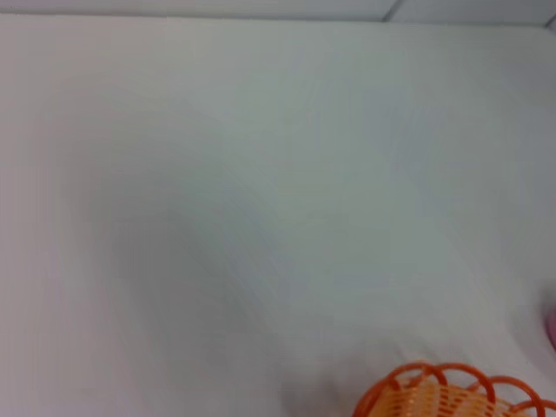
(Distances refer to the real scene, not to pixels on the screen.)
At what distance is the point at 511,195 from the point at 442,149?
2.87 inches

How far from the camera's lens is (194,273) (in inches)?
10.62

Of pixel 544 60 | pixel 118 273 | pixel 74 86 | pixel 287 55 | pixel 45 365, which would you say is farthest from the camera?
pixel 544 60

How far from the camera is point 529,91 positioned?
24.26 inches

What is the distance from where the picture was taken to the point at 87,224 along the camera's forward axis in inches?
10.17

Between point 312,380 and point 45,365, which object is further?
point 312,380

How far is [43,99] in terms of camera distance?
29.0 cm

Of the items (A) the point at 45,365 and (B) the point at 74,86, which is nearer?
(A) the point at 45,365

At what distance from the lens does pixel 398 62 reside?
1.666 feet

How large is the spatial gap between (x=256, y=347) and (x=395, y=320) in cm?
9.7

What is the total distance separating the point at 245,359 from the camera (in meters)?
0.256

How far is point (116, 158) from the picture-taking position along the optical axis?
289 mm

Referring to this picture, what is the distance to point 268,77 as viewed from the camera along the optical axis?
39.5 cm

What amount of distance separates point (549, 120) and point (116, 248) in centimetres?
52.4

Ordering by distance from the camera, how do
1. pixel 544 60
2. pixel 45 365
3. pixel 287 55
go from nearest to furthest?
1. pixel 45 365
2. pixel 287 55
3. pixel 544 60

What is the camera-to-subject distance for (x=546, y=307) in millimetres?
391

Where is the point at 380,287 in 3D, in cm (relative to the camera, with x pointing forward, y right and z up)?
(32.5, 6.6, -4.7)

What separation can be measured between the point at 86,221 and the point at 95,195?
0.017 meters

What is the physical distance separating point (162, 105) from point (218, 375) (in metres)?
0.169

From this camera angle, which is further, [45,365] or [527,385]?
[527,385]

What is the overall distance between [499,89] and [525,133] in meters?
0.065

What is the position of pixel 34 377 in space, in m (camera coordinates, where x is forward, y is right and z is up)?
(0.211, -0.094, -0.066)

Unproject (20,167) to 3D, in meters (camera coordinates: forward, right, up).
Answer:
(0.261, -0.123, 0.021)
